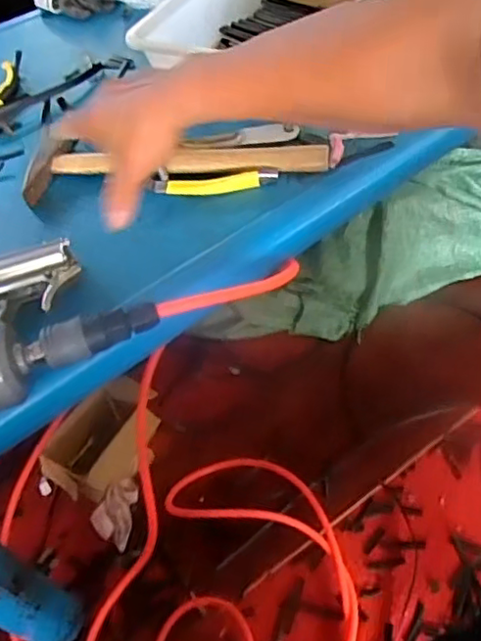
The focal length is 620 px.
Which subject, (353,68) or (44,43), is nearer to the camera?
(353,68)

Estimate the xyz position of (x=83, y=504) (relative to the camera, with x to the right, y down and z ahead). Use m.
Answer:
(-0.213, 0.249, 0.917)

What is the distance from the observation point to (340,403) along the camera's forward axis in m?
0.891

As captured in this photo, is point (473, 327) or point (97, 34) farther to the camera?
point (473, 327)

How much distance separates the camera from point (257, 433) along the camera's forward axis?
0.904 m

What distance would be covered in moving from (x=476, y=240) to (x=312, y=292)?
284mm

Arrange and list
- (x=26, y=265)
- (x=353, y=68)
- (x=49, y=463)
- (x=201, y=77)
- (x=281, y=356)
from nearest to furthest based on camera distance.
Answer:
1. (x=353, y=68)
2. (x=201, y=77)
3. (x=26, y=265)
4. (x=49, y=463)
5. (x=281, y=356)

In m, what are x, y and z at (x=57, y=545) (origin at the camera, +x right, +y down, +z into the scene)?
(-0.239, 0.292, 0.888)

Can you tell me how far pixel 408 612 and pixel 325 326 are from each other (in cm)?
40.5

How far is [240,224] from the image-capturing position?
49.7cm

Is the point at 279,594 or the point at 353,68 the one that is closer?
the point at 353,68

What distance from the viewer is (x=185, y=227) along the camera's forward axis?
505 mm

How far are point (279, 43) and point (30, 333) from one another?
25.2 centimetres

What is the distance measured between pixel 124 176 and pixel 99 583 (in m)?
0.620

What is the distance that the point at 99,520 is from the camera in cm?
89.4

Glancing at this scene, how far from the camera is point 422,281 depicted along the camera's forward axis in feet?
3.258

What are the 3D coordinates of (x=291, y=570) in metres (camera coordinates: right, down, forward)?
(0.065, 0.304, 0.814)

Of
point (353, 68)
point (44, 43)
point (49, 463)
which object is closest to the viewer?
point (353, 68)

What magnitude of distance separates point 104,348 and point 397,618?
55.1 cm

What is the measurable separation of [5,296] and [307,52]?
27.7 centimetres

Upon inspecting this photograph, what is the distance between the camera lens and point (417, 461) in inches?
33.80

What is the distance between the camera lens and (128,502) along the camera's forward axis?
0.893m

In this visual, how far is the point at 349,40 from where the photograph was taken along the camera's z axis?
0.311m
